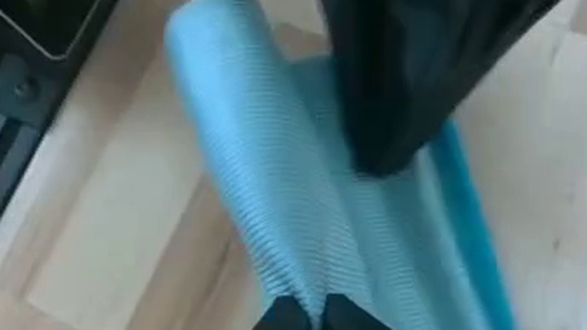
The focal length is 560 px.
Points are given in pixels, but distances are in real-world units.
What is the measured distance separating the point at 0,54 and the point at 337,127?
116mm

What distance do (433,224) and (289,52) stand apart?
0.067 metres

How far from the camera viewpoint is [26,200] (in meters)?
0.171

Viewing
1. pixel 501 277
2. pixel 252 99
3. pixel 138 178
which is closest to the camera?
pixel 252 99

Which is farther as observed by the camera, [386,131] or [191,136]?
[191,136]

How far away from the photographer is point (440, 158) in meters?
0.158

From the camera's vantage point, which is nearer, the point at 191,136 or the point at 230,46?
the point at 230,46

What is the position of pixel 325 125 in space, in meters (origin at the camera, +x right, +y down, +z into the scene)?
(0.008, -0.010, 0.147)

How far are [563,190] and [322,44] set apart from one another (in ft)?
0.258

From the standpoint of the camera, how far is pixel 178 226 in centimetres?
16.3

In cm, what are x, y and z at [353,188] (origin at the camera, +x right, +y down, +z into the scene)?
(1.5, 0.6, 14.4)

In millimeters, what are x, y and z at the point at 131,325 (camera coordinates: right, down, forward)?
(-47, 46, 156)

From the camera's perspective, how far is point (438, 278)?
5.68 inches

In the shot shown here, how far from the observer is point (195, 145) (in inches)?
6.69

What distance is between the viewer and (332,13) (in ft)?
0.419

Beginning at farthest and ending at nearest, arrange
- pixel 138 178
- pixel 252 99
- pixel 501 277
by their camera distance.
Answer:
pixel 138 178 → pixel 501 277 → pixel 252 99

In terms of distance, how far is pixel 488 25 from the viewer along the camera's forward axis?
0.118m

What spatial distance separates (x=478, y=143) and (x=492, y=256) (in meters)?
0.032

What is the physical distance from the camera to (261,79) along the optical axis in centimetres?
12.8

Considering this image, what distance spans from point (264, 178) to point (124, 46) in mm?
91

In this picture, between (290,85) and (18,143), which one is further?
(18,143)

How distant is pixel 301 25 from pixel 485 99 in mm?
58

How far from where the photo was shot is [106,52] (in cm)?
18.3
